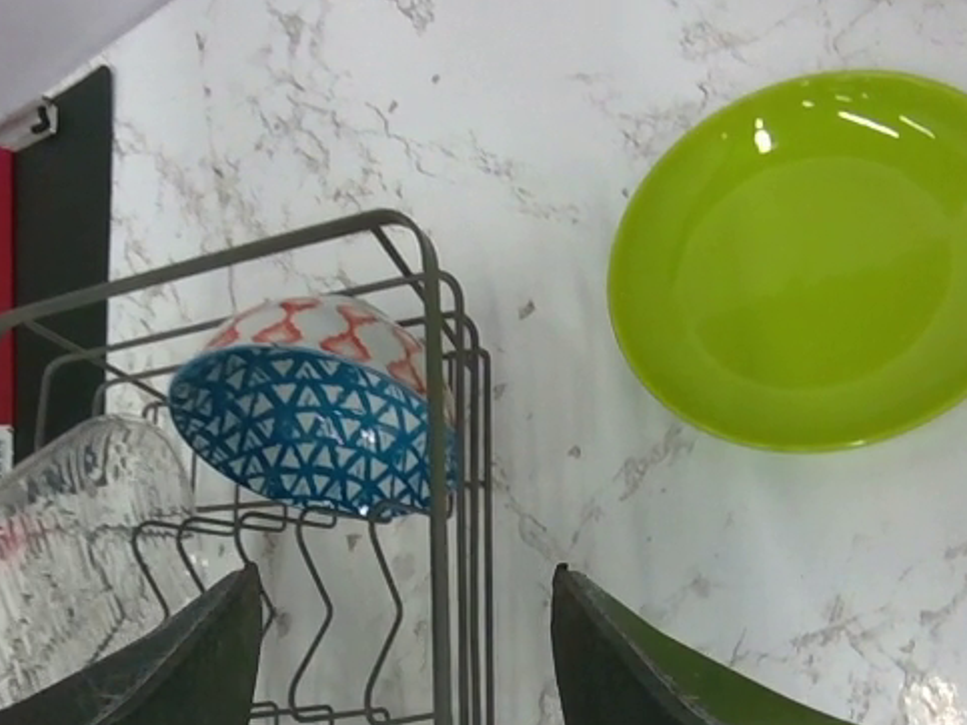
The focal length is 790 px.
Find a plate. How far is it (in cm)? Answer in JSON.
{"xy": [833, 257], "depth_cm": 30.1}
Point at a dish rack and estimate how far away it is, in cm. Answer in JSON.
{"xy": [375, 679], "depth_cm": 37.0}
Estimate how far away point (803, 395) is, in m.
0.298
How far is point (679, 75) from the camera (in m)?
0.349
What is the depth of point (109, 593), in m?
0.330
